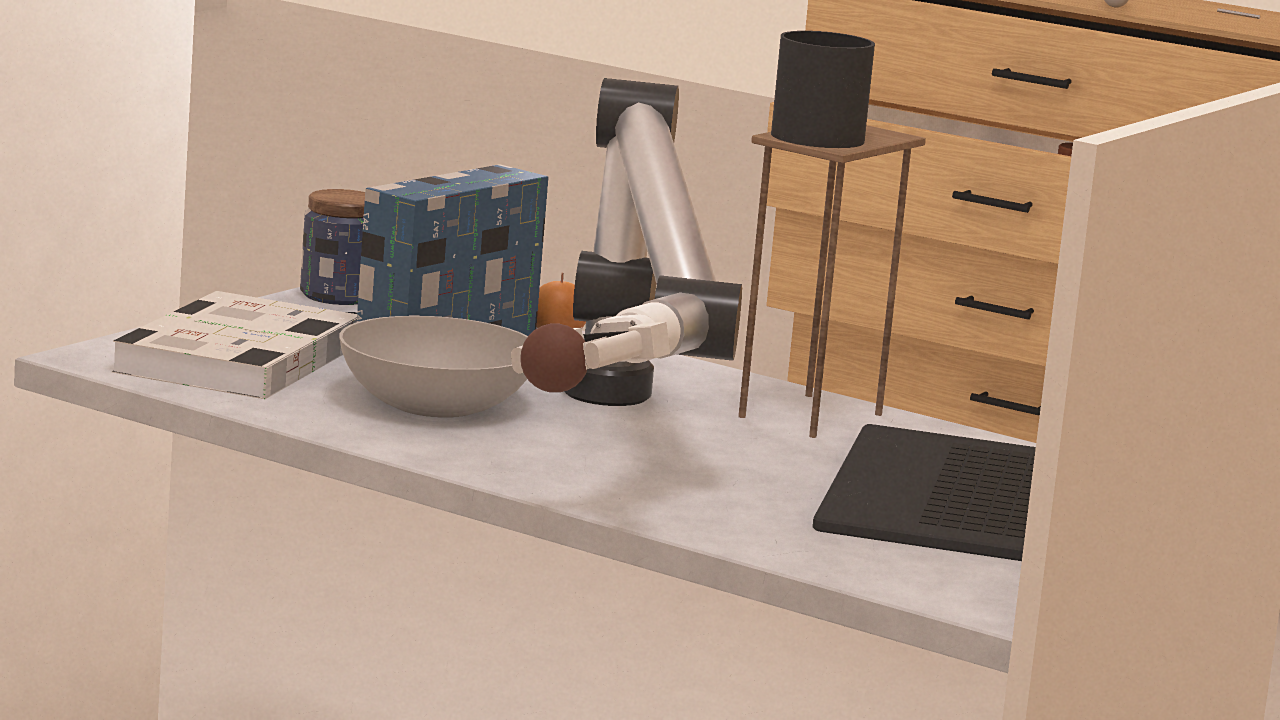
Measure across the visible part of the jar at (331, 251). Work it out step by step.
Real span ≈ 12.0 cm
Endpoints: (328, 303), (335, 189)
Span in the image = √((335 − 328)² + (303 − 189)²) = 114 px
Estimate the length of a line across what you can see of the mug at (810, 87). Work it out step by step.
Real span ≈ 8.7 cm
Endpoints: (776, 84), (869, 94)
Span in the image = √((869 − 776)² + (94 − 84)²) = 94 px
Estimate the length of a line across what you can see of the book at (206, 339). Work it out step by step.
Real span ≈ 19.1 cm
Endpoints: (138, 328), (332, 360)
Span in the image = √((332 − 138)² + (360 − 328)²) = 197 px
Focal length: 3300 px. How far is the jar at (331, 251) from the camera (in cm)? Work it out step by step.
Depth = focal length × real span / span in the image = 3300 × 12.0 / 114 = 347.4 cm
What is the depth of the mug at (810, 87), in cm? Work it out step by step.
Depth = focal length × real span / span in the image = 3300 × 8.7 / 94 = 305.4 cm
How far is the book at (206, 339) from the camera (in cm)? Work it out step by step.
Depth = focal length × real span / span in the image = 3300 × 19.1 / 197 = 319.9 cm
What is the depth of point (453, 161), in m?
7.260
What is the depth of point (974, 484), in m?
2.999
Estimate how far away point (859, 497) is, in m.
2.933
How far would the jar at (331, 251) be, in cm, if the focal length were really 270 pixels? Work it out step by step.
Depth = focal length × real span / span in the image = 270 × 12.0 / 114 = 28.4 cm
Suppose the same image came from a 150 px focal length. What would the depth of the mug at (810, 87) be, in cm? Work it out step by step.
Depth = focal length × real span / span in the image = 150 × 8.7 / 94 = 13.9 cm
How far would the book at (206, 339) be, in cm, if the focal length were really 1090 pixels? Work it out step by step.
Depth = focal length × real span / span in the image = 1090 × 19.1 / 197 = 105.7 cm
